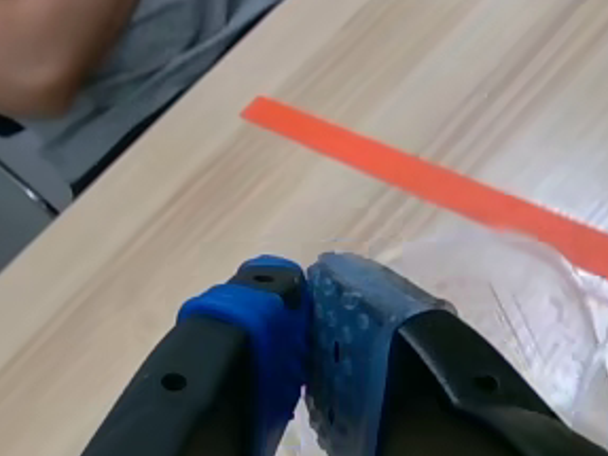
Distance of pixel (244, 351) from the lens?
Looks like 10.0 cm.

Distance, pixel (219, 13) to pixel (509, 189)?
Approximately 50.7 cm.

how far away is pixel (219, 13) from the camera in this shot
Pixel (219, 13) sits about 82.4 cm away.

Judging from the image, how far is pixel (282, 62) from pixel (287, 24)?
I'd say 4.1 cm.

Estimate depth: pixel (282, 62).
It's roughly 54.2 cm from the lens.

